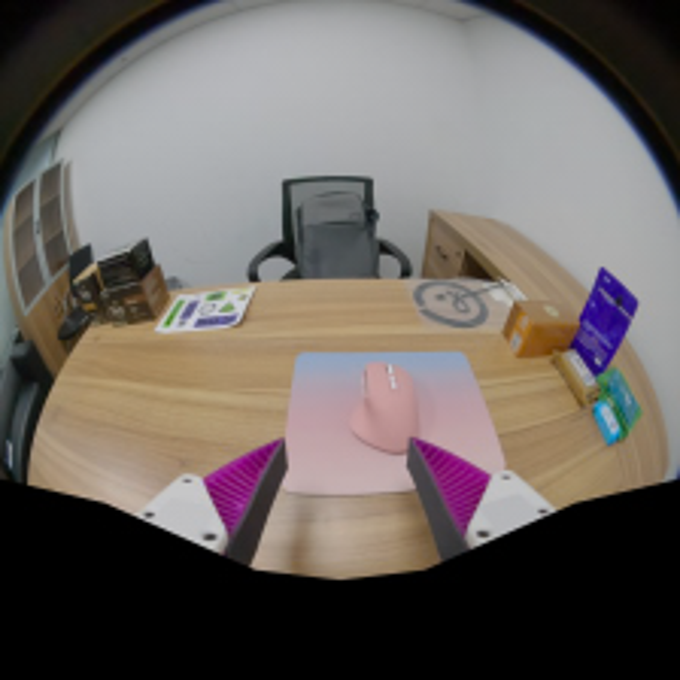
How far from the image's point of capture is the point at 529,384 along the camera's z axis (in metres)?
0.338

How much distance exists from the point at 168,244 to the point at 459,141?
6.946 ft

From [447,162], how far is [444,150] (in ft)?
0.286

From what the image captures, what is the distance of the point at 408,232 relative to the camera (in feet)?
5.320

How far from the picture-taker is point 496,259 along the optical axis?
0.710 meters

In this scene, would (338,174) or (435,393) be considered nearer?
(435,393)

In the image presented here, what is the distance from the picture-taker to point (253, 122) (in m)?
1.108

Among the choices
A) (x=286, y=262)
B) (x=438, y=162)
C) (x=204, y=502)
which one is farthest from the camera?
(x=286, y=262)

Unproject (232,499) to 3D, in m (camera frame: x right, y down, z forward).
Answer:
(-0.044, 0.066, 0.088)

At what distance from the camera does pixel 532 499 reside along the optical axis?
64 millimetres

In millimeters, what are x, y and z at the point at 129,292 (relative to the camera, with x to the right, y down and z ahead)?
(-445, -97, 417)

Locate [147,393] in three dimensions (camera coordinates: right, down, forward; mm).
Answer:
(-303, 84, 328)

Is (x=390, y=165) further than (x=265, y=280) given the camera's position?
No

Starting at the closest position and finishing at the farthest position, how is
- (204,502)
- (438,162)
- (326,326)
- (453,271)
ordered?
(204,502) < (326,326) < (453,271) < (438,162)

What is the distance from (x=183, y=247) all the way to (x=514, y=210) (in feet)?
6.978

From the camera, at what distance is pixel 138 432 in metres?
0.273

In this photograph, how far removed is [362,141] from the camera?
124.0cm

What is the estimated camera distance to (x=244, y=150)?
1.220 meters

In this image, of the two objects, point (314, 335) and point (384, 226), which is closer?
point (314, 335)

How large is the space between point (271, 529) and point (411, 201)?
174.8 centimetres

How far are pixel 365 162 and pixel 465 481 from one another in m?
1.672

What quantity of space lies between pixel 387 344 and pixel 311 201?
87.0cm

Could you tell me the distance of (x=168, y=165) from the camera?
46.07 inches
